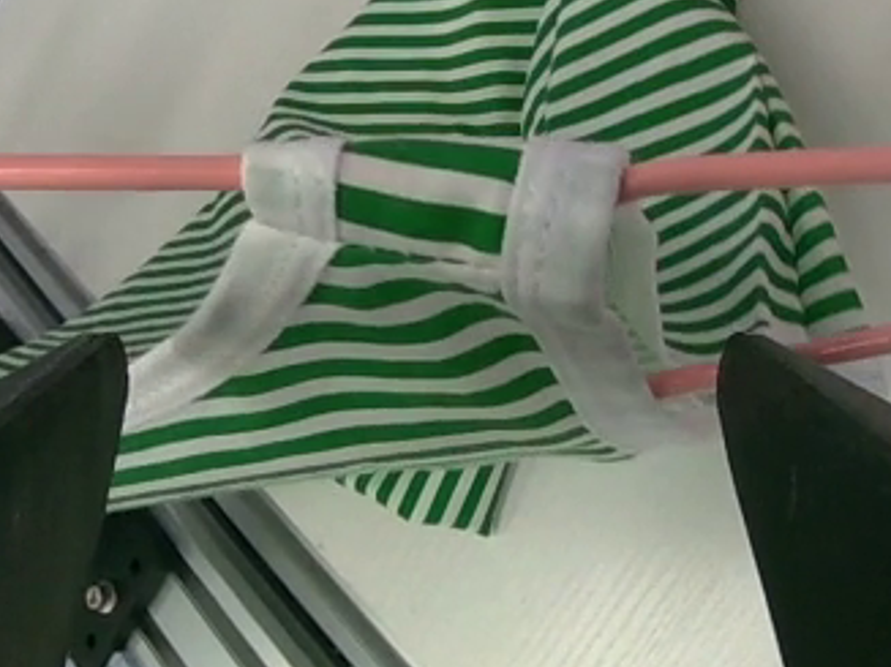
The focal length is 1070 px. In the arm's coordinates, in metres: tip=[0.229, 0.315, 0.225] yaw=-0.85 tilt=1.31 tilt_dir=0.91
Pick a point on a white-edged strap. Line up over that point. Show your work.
White-edged strap: pixel (434, 213)
Spot straight below the gripper: (843, 504)
Offset right in the image ≈ 0.016 m (measured parallel to the ground, though from here the point appears left of the landing spot)
Offset up in the image ≈ 0.012 m
Image right, in the arm's axes = (cos(yaw), sin(yaw)) = (cos(-0.85), sin(-0.85)) = (0.660, -0.751)
Image up, in the arm's axes = (-sin(yaw), cos(yaw)) = (0.751, 0.660)
Move = offset right × image right + offset up × image up = 0.016 × (0.660, -0.751) + 0.012 × (0.751, 0.660) = (0.020, -0.004) m
Target = tip + move = (0.229, 0.315) + (0.020, -0.004) = (0.249, 0.311) m
Length of the move = √(0.020² + (-0.004)²) = 0.02040 m
Lined up to begin with (within 0.02 m)? 0.02040 ≥ 0.02, so no
